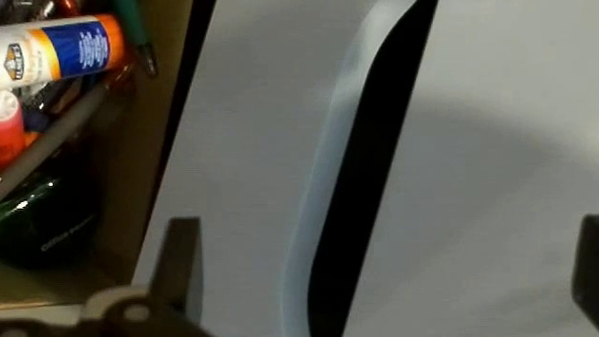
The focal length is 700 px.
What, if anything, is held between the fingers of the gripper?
Nothing
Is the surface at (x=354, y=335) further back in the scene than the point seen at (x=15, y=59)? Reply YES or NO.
NO
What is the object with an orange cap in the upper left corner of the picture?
A glue stick
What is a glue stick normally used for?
It is normally used for sticking paper and other light materials together.
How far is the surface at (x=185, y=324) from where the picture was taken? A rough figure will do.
~112 millimeters
